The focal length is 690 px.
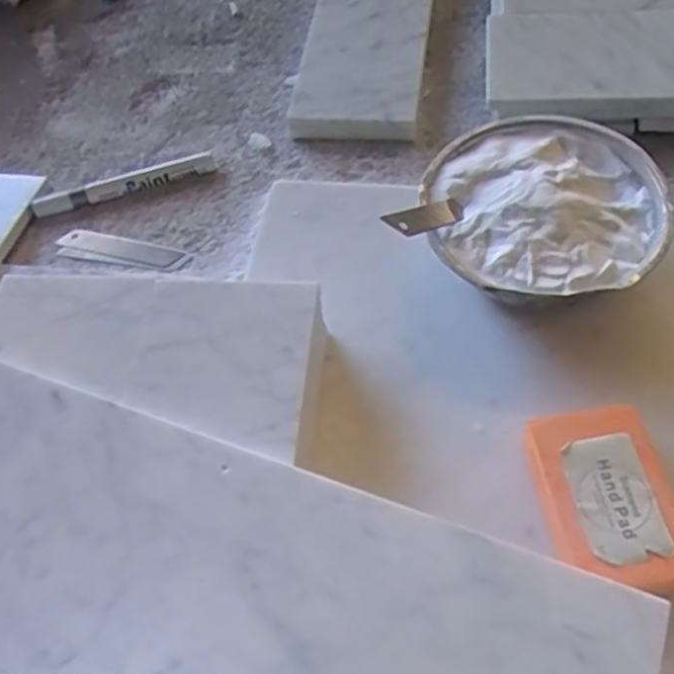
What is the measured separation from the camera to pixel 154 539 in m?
0.33

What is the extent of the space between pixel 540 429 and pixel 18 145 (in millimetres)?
490

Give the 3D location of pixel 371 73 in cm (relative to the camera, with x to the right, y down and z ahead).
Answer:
(2.7, -20.8, 54.8)

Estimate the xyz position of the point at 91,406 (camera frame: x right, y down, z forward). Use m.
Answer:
(-0.131, 0.037, 0.372)

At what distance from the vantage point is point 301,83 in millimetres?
555

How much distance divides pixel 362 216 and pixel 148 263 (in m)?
0.16

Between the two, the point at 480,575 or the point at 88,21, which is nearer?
the point at 480,575

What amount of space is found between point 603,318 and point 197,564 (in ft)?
0.90

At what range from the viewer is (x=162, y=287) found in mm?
421

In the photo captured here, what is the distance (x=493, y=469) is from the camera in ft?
1.27

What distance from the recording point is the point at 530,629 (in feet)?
0.95

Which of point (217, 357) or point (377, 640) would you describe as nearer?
point (377, 640)

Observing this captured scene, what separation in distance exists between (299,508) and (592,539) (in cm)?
14.1

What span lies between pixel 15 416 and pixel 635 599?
0.32m

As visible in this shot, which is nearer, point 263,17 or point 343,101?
point 343,101

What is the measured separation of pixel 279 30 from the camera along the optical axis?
2.019 ft

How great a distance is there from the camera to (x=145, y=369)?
392mm

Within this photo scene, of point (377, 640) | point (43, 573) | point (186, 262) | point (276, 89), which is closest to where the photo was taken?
point (377, 640)

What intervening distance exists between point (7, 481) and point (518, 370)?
28.8 cm

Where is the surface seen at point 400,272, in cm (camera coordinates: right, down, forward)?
(4.2, -4.3, 45.7)

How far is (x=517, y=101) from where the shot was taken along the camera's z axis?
1.619ft

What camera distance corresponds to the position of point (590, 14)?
51.4cm

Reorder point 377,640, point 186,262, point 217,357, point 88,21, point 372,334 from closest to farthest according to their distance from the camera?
point 377,640
point 217,357
point 372,334
point 186,262
point 88,21
